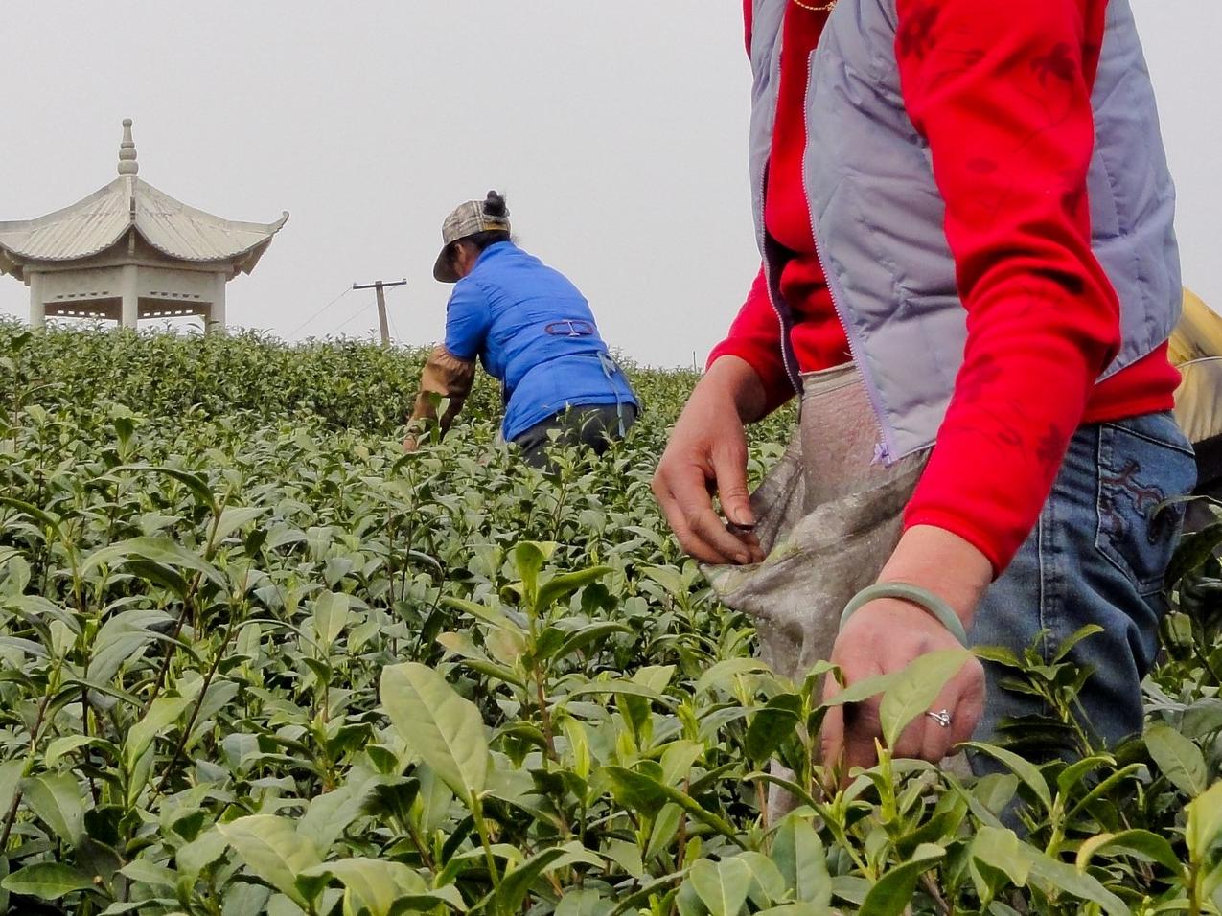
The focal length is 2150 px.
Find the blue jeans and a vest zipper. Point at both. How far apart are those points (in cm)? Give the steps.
Blue jeans: pixel (1093, 572), depth ≈ 228.1 cm
Vest zipper: pixel (831, 293), depth ≈ 235.9 cm
Difference across the image ≈ 40.4 cm
Depth difference = 235.9 - 228.1 = 7.8 cm
Total distance = √(difference across the image² + depth difference²) = √(40.4² + 7.8²) = 41.1 cm
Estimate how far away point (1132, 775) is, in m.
2.162
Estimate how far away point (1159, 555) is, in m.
2.320
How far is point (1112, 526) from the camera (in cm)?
228.4
